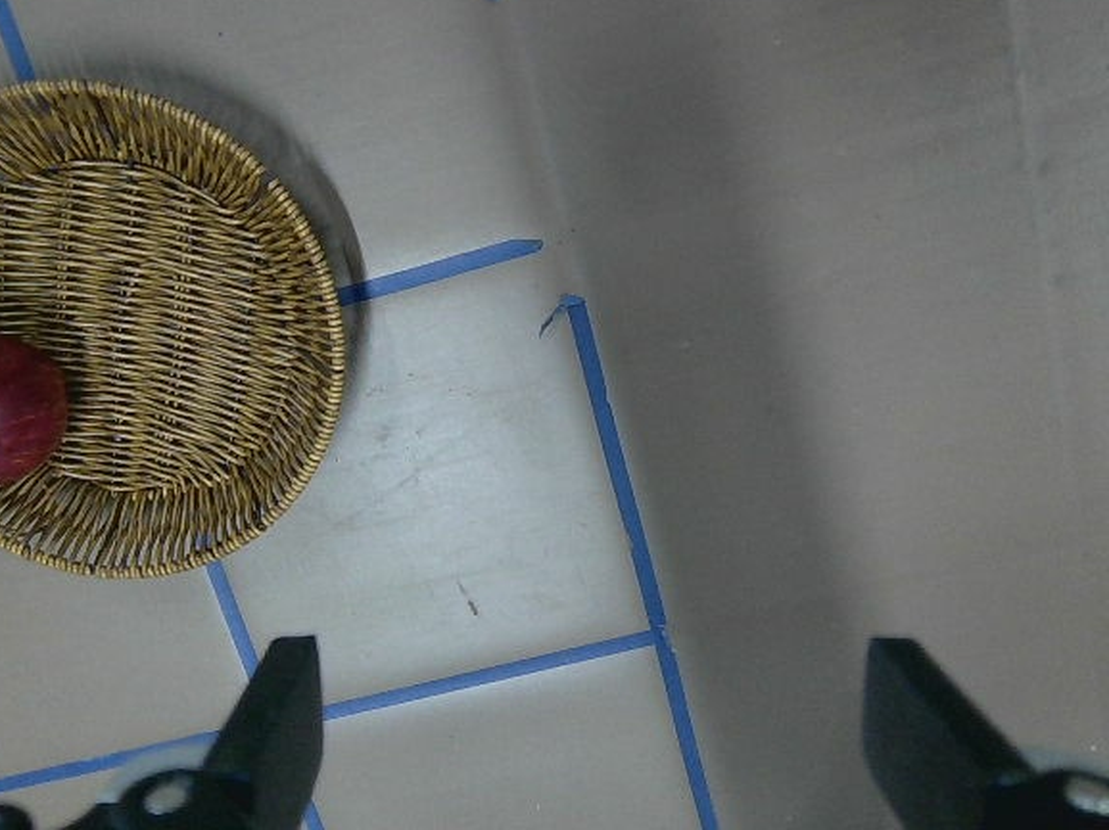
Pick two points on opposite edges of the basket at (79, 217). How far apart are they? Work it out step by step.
True size ≈ 24.9 cm
Edge pixels: (113, 87), (113, 576)
Size in pixels = 576 − 87 = 489 px
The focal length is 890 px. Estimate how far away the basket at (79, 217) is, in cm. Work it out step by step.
Depth = focal length × true size / size in pixels = 890 × 24.9 / 489 = 45.3 cm
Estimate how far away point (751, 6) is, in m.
0.431
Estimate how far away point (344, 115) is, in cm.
44.5
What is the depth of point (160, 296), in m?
0.458
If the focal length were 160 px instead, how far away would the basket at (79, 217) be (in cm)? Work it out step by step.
Depth = focal length × true size / size in pixels = 160 × 24.9 / 489 = 8.1 cm
